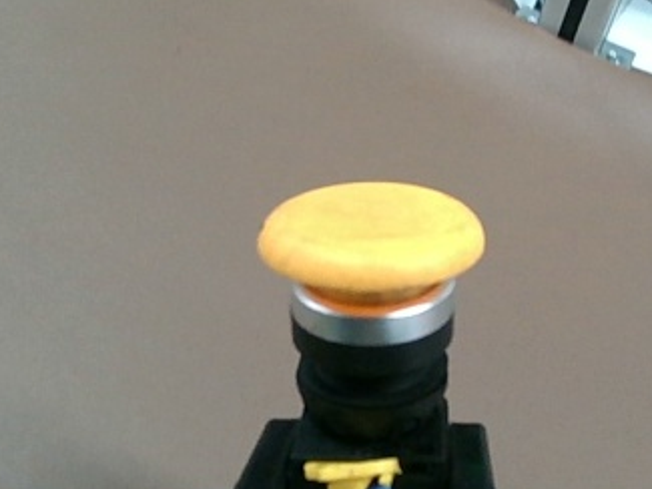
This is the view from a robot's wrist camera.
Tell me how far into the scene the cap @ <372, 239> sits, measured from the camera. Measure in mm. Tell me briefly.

It's roughly 128 mm from the lens.

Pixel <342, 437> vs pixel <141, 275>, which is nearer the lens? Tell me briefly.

Going with pixel <342, 437>.

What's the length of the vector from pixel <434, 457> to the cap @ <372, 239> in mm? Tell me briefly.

Roughly 41 mm in a straight line.

